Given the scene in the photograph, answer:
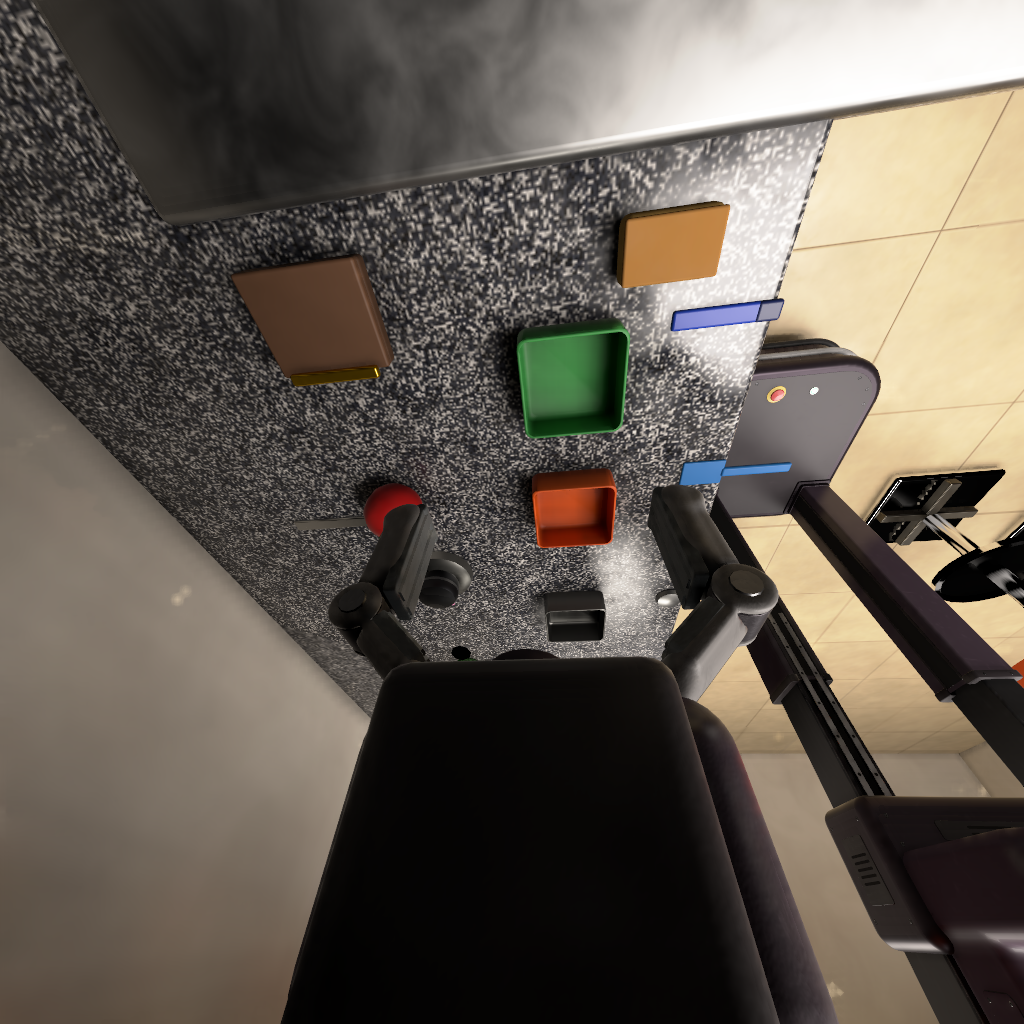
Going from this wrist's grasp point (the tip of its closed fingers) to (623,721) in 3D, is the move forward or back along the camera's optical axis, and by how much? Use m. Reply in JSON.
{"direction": "back", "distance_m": 0.086}

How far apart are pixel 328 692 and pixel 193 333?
0.80 metres

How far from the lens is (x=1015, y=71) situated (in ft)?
0.76

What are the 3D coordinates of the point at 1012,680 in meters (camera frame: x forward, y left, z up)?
(0.734, -1.001, -0.337)

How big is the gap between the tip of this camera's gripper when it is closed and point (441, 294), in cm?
30.4

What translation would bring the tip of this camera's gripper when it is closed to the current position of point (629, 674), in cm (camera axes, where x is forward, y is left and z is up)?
(-8.3, -0.3, -1.6)

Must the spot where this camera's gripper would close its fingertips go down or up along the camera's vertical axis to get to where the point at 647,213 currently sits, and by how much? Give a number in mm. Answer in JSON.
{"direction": "up", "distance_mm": 227}

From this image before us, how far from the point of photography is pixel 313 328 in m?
0.34

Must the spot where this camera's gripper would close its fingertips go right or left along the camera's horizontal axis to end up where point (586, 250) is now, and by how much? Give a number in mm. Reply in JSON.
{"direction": "right", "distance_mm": 55}

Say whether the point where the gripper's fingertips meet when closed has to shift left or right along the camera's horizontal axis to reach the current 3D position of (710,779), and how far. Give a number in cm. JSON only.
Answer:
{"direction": "right", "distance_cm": 1.7}

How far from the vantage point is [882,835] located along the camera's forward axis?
1.854 feet

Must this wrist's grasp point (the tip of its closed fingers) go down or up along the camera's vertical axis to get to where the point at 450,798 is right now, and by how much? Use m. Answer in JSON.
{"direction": "down", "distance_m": 0.024}

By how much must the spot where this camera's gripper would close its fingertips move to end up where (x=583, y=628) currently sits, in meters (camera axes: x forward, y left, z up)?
(0.554, -0.123, -0.214)

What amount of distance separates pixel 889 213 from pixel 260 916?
2103mm

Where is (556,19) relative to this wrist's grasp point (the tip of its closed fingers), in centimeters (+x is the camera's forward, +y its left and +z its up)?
(10.4, -1.9, 30.1)

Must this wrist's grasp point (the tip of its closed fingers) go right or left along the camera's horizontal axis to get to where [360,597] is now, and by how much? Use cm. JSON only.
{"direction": "left", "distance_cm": 4.6}

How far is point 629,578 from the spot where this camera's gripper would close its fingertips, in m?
0.52

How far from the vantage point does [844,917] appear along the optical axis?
295.4 centimetres

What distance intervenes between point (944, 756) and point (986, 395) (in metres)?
4.51

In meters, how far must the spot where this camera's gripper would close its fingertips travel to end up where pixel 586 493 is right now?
0.37
